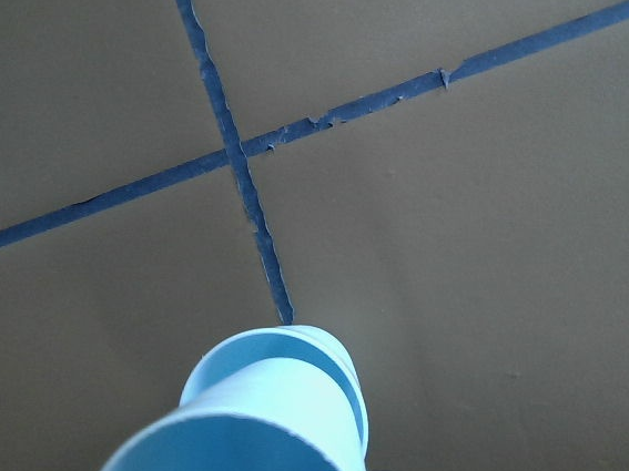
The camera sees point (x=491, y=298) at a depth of 279 mm.
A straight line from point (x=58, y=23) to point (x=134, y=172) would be 108 mm long.
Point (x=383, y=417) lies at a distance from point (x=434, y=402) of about 29 mm.
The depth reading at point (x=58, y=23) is 319 mm.
